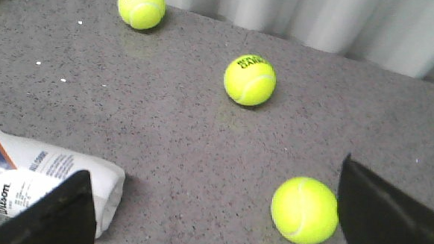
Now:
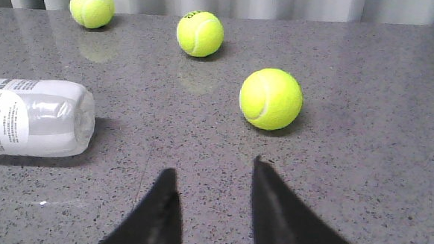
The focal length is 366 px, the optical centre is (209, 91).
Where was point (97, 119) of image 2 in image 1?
[125, 178]
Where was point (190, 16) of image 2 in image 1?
[244, 65]
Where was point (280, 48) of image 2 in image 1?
[329, 105]
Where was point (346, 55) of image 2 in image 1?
[398, 134]
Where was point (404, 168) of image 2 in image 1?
out of view
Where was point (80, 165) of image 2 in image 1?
[102, 240]
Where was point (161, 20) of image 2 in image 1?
[212, 28]
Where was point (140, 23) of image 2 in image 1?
[188, 28]
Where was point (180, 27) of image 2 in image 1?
[229, 74]
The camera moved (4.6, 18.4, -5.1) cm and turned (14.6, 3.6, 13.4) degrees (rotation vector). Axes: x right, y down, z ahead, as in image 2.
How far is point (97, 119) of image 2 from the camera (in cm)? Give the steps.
Same point in image 1: (125, 178)
Lens distortion: small
With the camera's turn undone = (125, 178) rotated by (-14.6, -3.6, -13.4) degrees = (127, 310)
Shift in y = 310 − 119 = 191 px
Pixels from centre = 310 − 91 = 219 px
Depth = (focal length × move down − pixels from centre × move ahead) ÷ shift = (366 × 18.4 − 219 × (-5.1)) ÷ 191 = (6734.4 − (-1116.9)) ÷ 191 = 7851.3 ÷ 191 = 41.1 cm
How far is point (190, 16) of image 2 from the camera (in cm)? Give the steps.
Same point in image 1: (244, 65)
Lens distortion: small
With the camera's turn undone = (244, 65) rotated by (-14.6, -3.6, -13.4) degrees = (225, 153)
Shift in y = 153 − 16 = 137 px
Pixels from centre = 153 − 91 = 62 px
Depth = (focal length × move down − pixels from centre × move ahead) ÷ shift = (366 × 18.4 − 62 × (-5.1)) ÷ 137 = (6734.4 − (-316.2)) ÷ 137 = 7050.6 ÷ 137 = 51.5 cm
